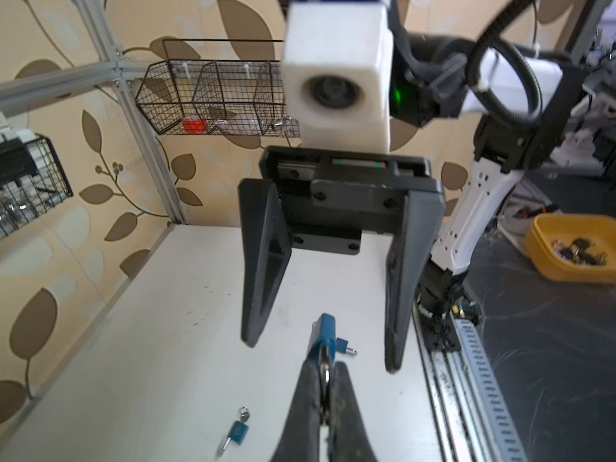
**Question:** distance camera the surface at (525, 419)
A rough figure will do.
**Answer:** Depth: 41cm.

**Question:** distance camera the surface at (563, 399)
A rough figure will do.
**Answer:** Depth: 43cm.

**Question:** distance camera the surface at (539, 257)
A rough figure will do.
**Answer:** Depth: 62cm.

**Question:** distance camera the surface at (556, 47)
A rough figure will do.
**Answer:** Depth: 51cm.

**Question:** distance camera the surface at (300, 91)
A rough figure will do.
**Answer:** Depth: 9cm.

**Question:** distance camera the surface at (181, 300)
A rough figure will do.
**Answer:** Depth: 65cm.

